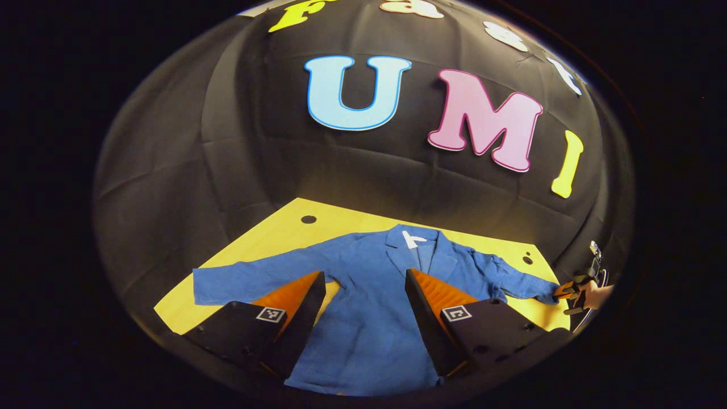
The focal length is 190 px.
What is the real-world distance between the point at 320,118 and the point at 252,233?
1.583ft

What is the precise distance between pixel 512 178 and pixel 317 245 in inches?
25.57

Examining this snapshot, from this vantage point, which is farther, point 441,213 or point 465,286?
point 441,213

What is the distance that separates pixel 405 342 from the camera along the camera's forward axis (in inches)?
9.37

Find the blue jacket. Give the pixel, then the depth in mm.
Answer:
(375, 307), 298 mm

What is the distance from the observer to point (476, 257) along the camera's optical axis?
45.5cm

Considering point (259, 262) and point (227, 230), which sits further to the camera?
point (227, 230)

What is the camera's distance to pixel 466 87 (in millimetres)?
342

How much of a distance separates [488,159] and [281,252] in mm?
677

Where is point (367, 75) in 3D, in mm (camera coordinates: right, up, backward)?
(15, 447, -405)

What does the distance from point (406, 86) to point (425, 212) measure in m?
0.470

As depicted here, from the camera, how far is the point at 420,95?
15.86 inches

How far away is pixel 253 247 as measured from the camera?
448 millimetres

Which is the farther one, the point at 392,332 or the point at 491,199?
the point at 491,199

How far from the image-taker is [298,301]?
0.097 meters

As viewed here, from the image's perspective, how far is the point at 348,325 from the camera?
0.821ft

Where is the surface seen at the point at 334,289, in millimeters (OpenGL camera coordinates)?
(-60, -203, -353)

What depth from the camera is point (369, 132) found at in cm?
50.5
